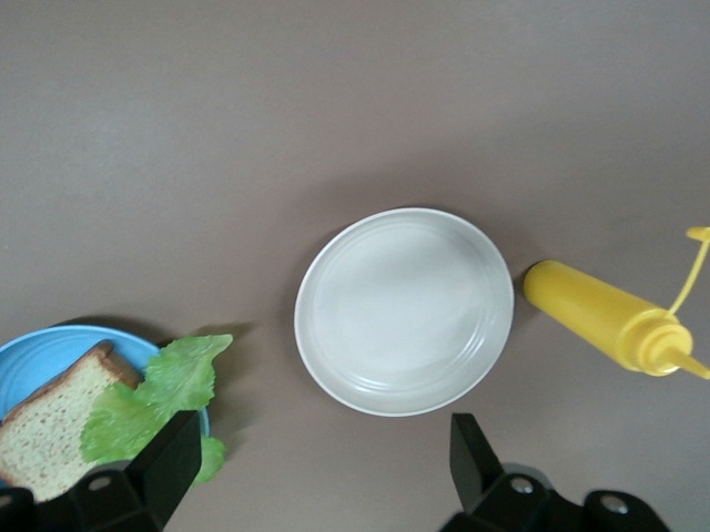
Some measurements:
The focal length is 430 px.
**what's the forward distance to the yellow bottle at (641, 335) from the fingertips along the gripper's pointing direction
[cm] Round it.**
11 centimeters

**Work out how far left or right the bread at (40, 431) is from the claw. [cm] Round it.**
Left: 26 centimeters

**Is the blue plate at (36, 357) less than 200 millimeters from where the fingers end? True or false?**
False

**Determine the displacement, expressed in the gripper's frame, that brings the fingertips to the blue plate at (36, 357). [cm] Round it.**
Left: 26 centimeters, down: 4 centimeters and forward: 20 centimeters

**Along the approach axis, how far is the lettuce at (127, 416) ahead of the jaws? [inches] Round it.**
8 inches

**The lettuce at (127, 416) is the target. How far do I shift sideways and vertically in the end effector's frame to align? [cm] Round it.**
Left: 18 centimeters and down: 9 centimeters

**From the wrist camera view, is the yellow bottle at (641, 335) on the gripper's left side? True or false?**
False

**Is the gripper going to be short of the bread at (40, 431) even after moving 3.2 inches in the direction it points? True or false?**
True

